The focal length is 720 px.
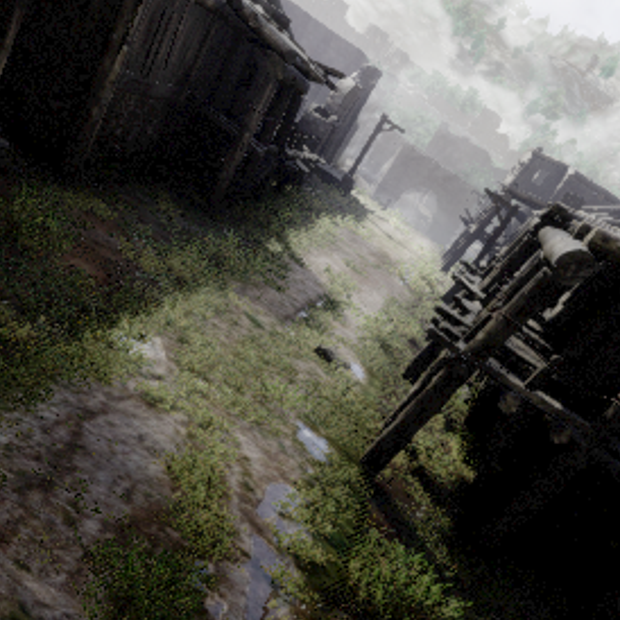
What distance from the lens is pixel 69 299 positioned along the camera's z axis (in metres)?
11.8

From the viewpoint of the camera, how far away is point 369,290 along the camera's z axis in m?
24.3

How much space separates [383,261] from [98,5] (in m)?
16.6

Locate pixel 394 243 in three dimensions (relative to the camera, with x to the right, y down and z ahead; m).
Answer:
(4.20, -3.00, 36.93)

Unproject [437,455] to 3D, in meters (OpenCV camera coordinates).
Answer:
(2.56, 2.99, 14.23)

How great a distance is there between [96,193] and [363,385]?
762 cm

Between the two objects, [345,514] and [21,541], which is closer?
[21,541]

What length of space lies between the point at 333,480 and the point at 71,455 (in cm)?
448

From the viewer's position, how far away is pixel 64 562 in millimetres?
6276

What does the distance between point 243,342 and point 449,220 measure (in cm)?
5081

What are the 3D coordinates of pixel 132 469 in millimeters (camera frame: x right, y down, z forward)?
(-2069, 1892, 8227)

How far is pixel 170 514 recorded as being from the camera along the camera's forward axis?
784 cm

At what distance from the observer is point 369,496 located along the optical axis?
37.9ft

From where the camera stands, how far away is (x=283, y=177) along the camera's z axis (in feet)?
101

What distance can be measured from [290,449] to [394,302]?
1459cm

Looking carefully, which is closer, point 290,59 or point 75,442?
point 75,442

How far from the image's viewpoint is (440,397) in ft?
39.4

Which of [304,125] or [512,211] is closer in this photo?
[512,211]

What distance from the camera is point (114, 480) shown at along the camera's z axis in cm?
783

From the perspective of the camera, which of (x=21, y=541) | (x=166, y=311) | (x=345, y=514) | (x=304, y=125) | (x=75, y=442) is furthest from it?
(x=304, y=125)

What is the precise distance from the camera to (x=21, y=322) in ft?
33.6

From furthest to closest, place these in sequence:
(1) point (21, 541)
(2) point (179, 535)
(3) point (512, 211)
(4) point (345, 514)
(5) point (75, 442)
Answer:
(3) point (512, 211) → (4) point (345, 514) → (5) point (75, 442) → (2) point (179, 535) → (1) point (21, 541)

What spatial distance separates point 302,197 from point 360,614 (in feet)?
81.2
